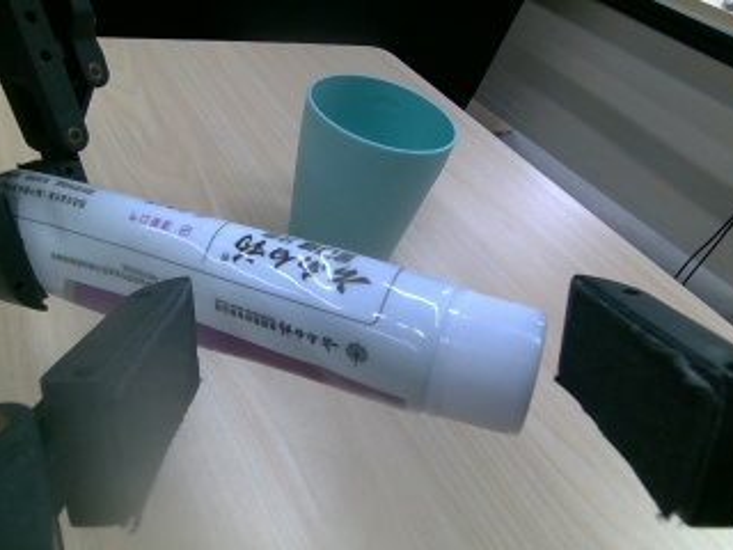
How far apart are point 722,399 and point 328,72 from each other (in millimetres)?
548

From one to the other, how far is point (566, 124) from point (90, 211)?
4.905 feet

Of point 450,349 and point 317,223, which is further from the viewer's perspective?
point 317,223

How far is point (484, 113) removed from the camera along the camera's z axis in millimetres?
1612

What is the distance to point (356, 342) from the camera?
0.11 meters

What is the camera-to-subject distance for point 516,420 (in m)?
0.10

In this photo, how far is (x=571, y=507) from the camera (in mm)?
250

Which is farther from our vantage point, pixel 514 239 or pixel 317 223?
pixel 514 239

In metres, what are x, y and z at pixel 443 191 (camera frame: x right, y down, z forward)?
(0.065, -0.071, 0.430)

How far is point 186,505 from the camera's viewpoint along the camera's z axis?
196 millimetres

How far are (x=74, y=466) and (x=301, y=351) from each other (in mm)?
56

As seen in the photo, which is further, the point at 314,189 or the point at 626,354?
the point at 314,189

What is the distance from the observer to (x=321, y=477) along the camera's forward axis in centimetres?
22.2

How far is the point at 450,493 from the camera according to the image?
235 millimetres

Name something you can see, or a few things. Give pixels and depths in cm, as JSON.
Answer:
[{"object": "tube", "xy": [308, 305], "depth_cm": 11.0}, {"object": "teal cup", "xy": [369, 161], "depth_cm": 25.0}]

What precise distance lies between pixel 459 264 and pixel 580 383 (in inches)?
10.77

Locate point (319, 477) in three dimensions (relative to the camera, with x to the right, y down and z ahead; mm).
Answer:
(-21, 91, 222)

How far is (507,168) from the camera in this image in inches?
19.48
